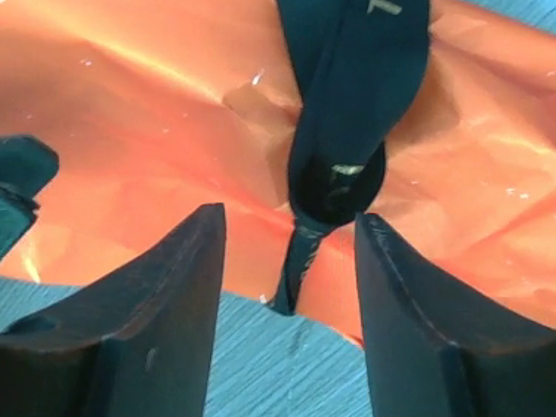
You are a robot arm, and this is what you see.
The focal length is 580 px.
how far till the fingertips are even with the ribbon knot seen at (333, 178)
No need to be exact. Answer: About 4 cm.
